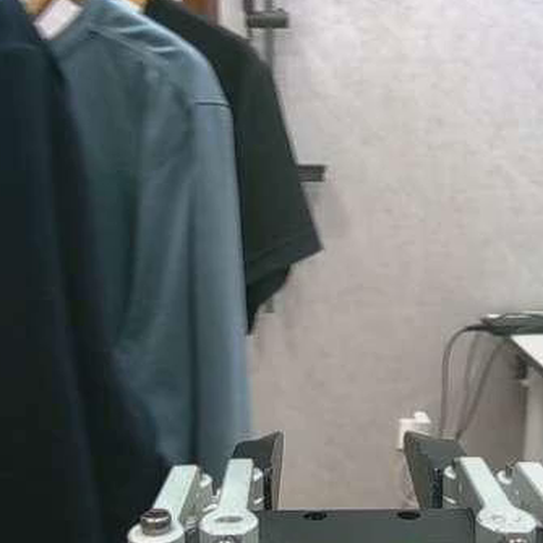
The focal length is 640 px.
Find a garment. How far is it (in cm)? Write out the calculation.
Pixel: (154, 122)
Edges: (125, 1), (218, 474)
Apparent span = √((218 − 125)² + (474 − 1)²) = 482 px
Physical span ≈ 36.1 cm
Distance from the camera = focal length × physical span / apparent span = 640 × 36.1 / 482 = 47.9 cm
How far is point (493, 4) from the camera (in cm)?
155.8
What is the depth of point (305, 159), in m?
1.637
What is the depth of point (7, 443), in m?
0.344
